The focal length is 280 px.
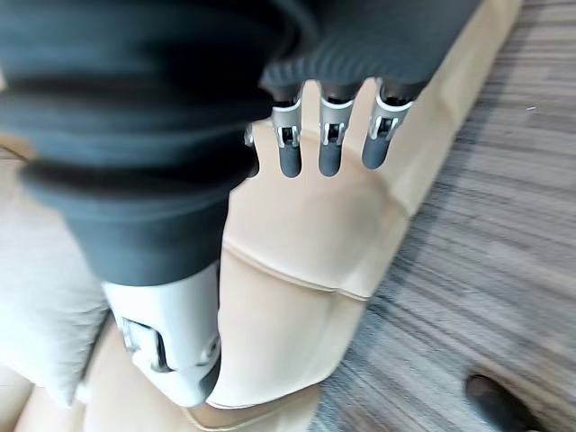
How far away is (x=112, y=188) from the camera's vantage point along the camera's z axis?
47mm

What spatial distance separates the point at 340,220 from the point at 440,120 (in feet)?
1.091

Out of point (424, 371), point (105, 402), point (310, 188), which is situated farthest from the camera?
point (424, 371)

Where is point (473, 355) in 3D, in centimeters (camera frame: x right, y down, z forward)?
(37.6, 23.9, 54.0)

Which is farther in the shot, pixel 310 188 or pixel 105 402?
pixel 105 402

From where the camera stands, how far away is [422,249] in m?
0.625

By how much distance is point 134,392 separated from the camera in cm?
43.7

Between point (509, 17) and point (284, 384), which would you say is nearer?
point (284, 384)

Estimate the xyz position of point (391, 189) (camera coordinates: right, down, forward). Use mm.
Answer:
(207, -72, 509)

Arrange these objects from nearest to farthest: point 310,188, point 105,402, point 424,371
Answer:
point 310,188 → point 105,402 → point 424,371

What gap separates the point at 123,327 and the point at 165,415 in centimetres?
42.5

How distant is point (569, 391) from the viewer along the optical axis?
17.61 inches

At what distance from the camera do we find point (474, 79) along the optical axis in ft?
1.954

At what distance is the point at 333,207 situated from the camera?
0.401 meters

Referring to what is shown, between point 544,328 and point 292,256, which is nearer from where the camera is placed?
point 292,256

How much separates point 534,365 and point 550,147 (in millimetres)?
402

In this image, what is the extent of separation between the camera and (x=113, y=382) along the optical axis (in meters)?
0.472

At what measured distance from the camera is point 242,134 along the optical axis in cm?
6.1

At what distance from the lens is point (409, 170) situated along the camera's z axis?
0.535 m

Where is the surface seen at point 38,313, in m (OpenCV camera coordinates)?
(-0.412, 0.146, 0.492)

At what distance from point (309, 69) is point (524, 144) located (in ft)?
2.307

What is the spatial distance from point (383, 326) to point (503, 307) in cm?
22.5

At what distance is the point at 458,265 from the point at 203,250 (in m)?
0.654
